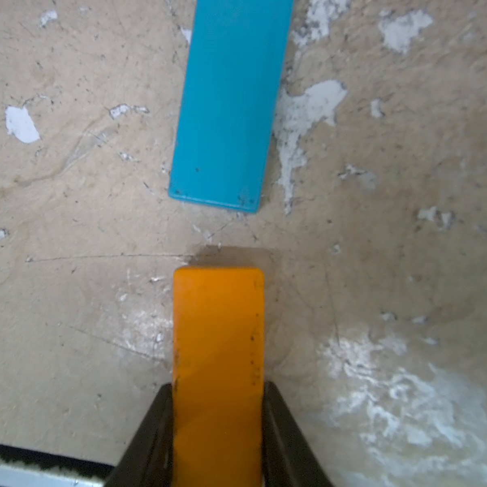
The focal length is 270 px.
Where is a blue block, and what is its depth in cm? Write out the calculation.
Location: (240, 29)
Opposite edges: (183, 91), (274, 106)
Apparent size = √((274 - 183)² + (106 - 91)²) = 92 px
Physical size ≈ 2.8 cm
Depth = focal length · physical size / apparent size = 270 · 2.8 / 92 = 8.2 cm
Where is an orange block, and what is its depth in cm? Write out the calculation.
Location: (218, 296)
Opposite edges: (173, 377), (263, 377)
Apparent size = 263 - 173 = 90 px
Physical size ≈ 2.8 cm
Depth = focal length · physical size / apparent size = 270 · 2.8 / 90 = 8.4 cm
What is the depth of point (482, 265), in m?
0.088
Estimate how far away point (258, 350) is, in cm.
8.6
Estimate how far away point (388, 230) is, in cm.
9.2
